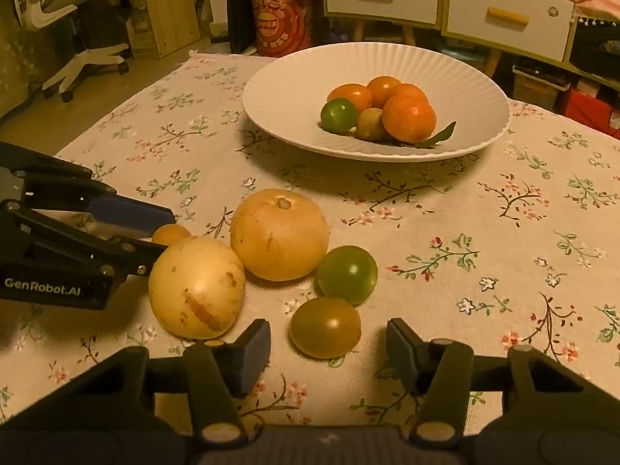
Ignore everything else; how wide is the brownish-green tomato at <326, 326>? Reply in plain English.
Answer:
To fit around the brownish-green tomato at <326, 326>, the fingers should spread 3.2 centimeters.
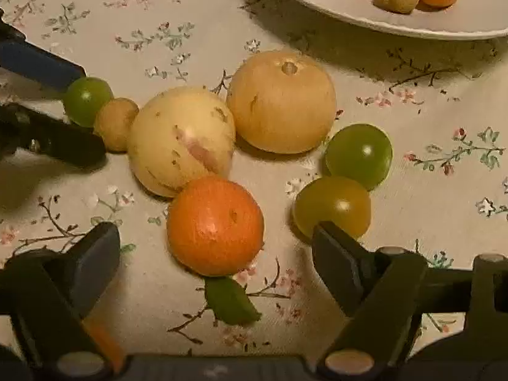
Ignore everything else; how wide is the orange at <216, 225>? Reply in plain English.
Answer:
To fit around the orange at <216, 225>, the fingers should spread 3.7 centimeters.
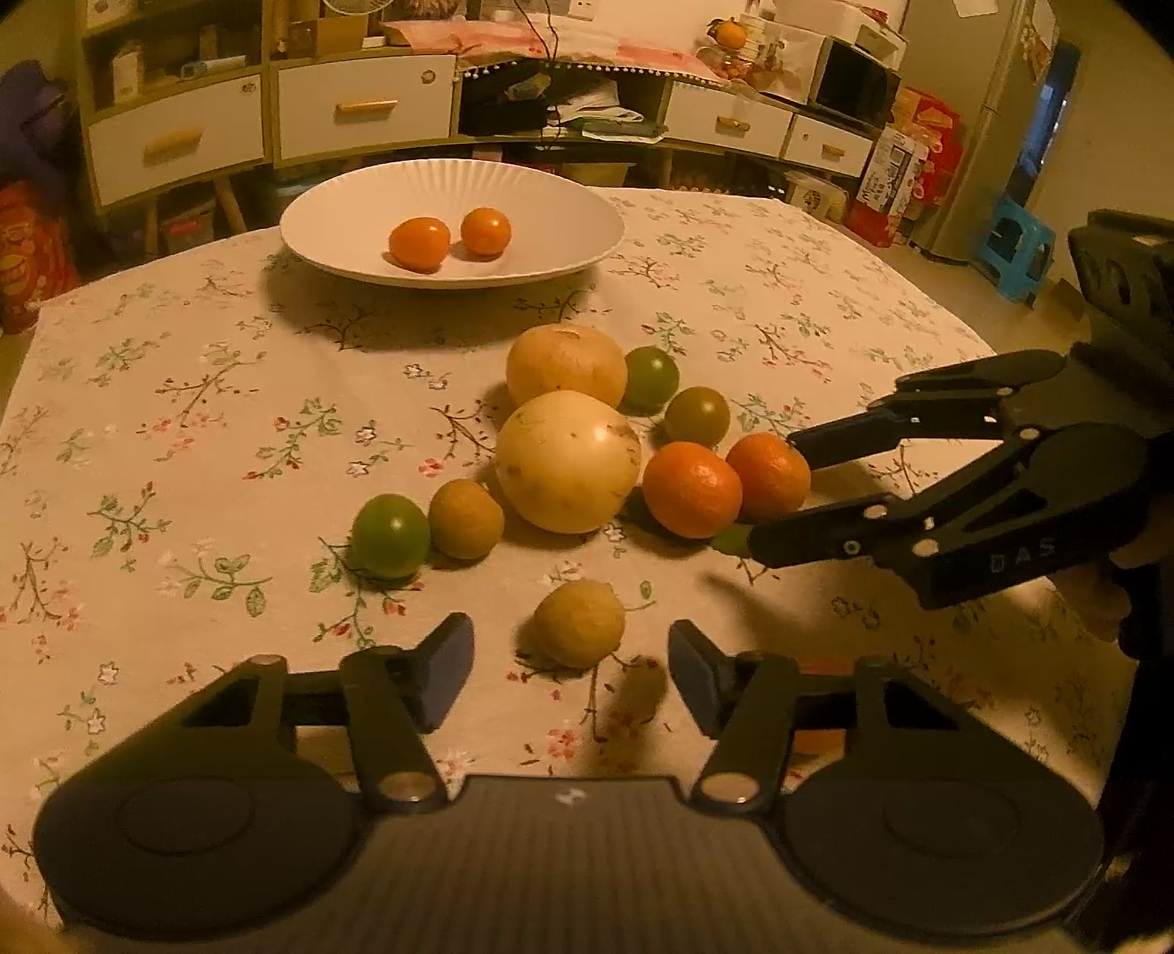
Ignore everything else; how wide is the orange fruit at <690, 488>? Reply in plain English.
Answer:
To fit around the orange fruit at <690, 488>, the fingers should spread 3.7 centimeters.
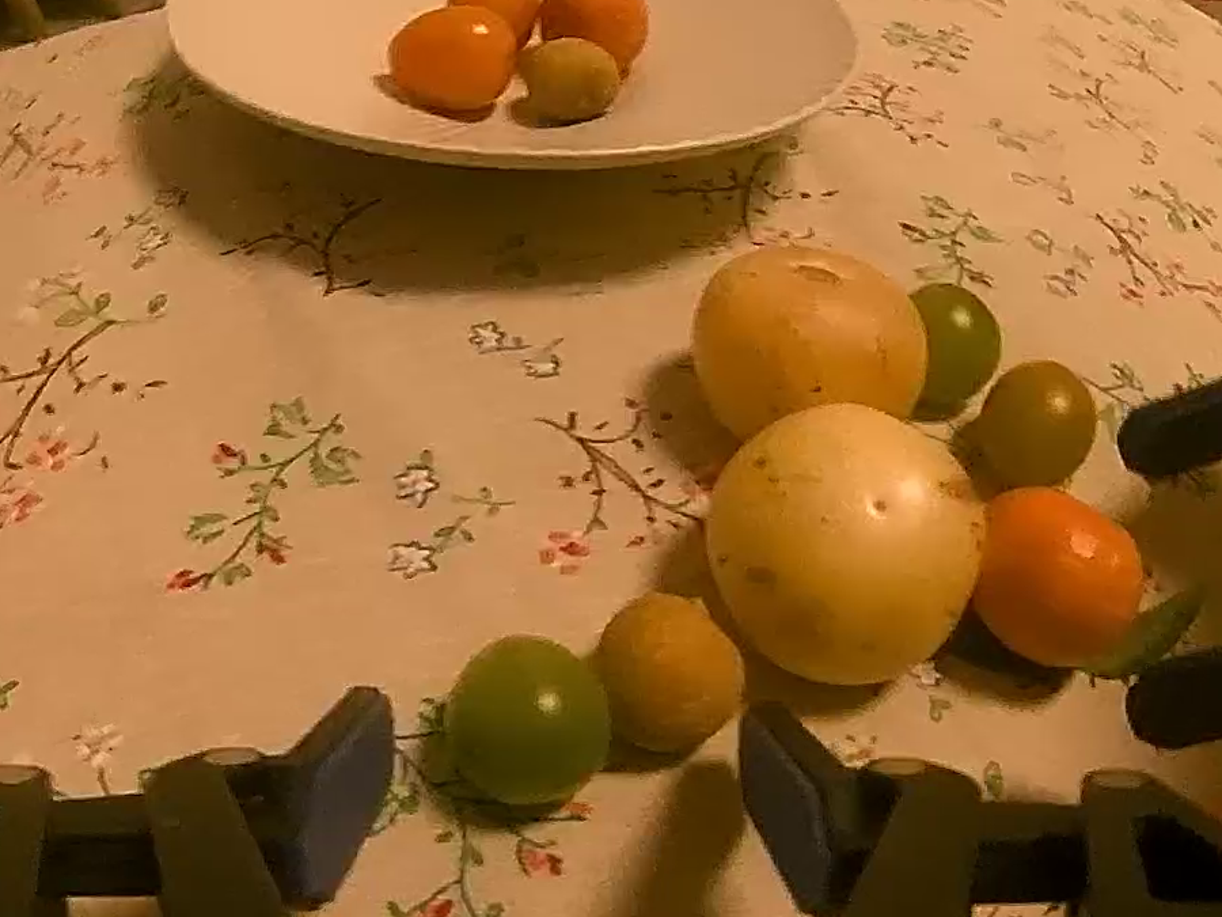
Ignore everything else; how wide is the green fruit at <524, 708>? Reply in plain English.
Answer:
To fit around the green fruit at <524, 708>, the fingers should spread 2.6 centimeters.
